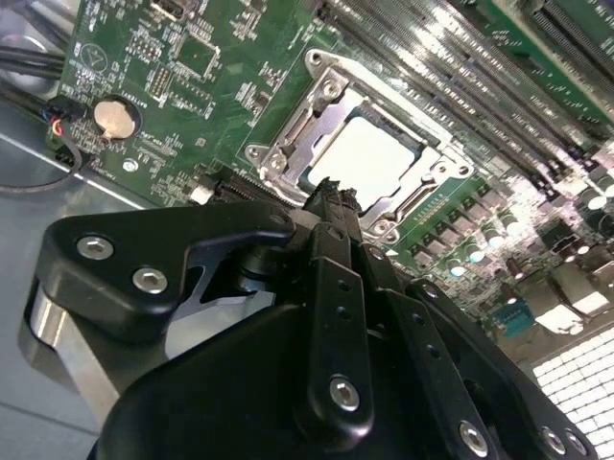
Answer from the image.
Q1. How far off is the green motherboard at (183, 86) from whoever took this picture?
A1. 7.1 in

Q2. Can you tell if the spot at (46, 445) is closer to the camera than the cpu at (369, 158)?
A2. Yes

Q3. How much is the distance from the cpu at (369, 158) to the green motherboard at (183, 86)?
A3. 3.8 in

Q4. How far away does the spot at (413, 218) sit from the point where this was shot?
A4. 8.6 in

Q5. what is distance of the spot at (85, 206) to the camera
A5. 7.7 in

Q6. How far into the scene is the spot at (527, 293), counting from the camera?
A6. 9.2 in

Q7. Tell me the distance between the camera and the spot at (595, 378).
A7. 8.0 in

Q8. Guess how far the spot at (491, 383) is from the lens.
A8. 3.6 in

